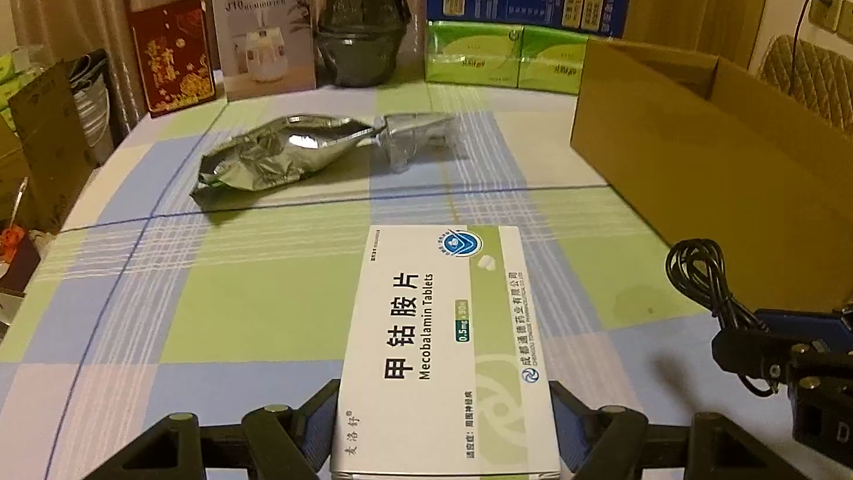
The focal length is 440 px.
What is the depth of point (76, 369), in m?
0.221
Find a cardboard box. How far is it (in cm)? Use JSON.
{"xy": [812, 227], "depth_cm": 19.5}
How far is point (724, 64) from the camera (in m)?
0.409
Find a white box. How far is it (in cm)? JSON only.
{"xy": [443, 397], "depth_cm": 13.4}
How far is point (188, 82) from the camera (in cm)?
49.3
